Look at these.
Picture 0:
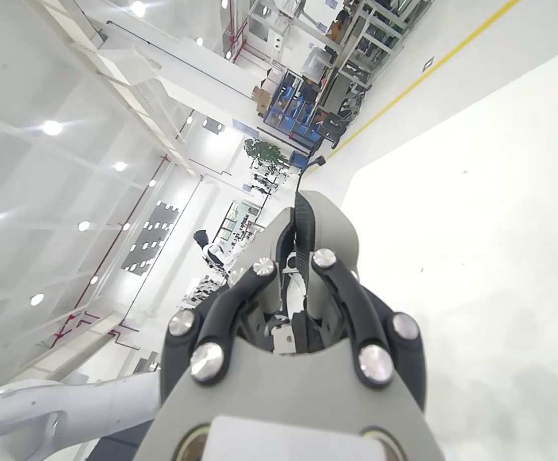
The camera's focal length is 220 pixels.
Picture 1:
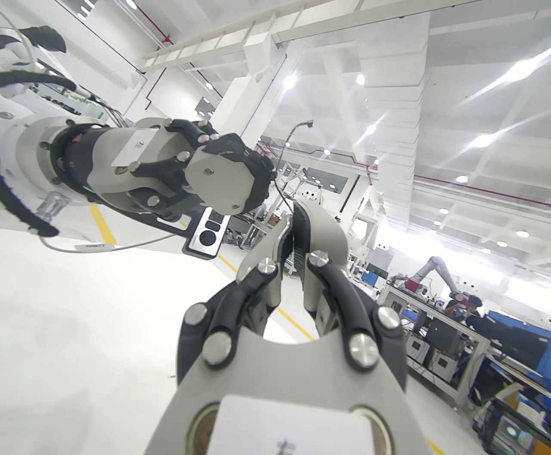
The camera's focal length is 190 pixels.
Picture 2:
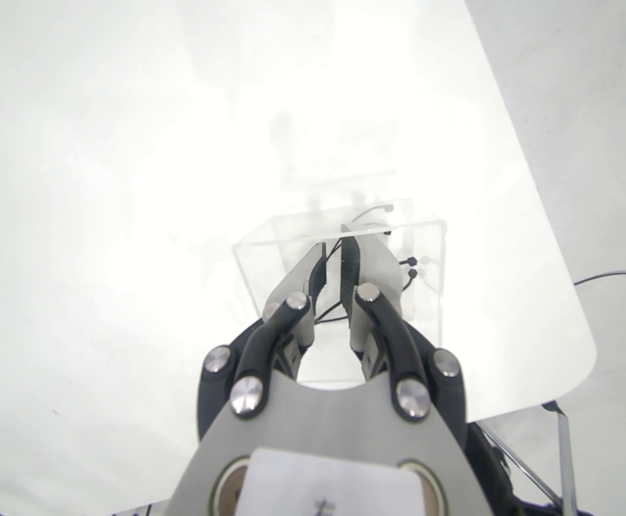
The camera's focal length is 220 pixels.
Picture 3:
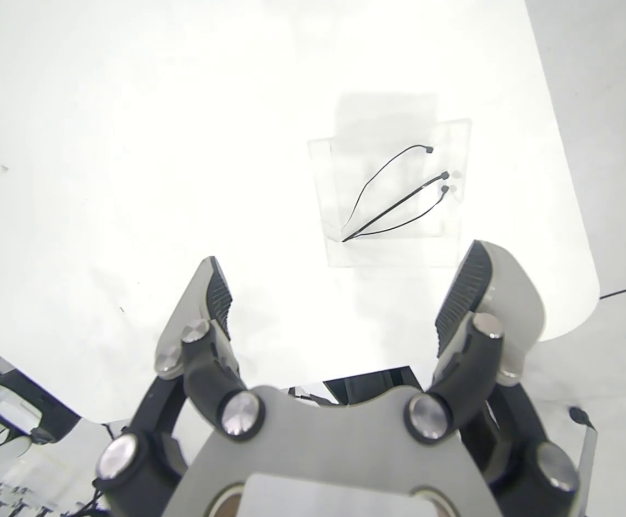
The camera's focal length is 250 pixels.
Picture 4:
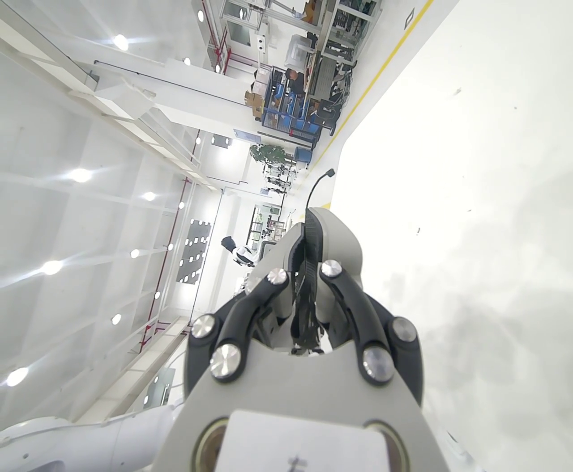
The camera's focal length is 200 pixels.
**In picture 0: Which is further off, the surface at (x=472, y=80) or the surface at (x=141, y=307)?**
The surface at (x=141, y=307)

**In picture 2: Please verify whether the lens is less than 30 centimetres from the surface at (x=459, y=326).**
Yep

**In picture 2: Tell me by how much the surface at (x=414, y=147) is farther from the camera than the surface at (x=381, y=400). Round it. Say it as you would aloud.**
Six centimetres

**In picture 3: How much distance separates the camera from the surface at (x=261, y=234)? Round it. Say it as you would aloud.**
Twenty-five centimetres

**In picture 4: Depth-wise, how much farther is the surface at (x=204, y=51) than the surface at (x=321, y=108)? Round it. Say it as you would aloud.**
Two hundred thirty-eight centimetres

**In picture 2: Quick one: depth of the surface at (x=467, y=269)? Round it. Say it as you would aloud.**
Fourteen centimetres

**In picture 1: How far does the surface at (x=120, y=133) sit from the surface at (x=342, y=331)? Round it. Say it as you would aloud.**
Twenty centimetres

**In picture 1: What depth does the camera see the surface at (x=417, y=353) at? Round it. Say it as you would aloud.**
Two hundred fifty-three centimetres

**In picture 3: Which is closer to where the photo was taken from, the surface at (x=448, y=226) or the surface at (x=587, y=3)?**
The surface at (x=448, y=226)

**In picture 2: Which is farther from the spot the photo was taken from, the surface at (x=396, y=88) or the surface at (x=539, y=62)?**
The surface at (x=539, y=62)

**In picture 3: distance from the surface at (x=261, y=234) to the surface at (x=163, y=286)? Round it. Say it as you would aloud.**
Seventeen centimetres

